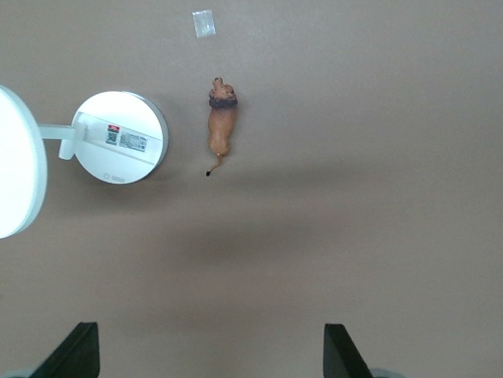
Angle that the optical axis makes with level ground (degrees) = 76°
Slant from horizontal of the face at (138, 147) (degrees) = 2°
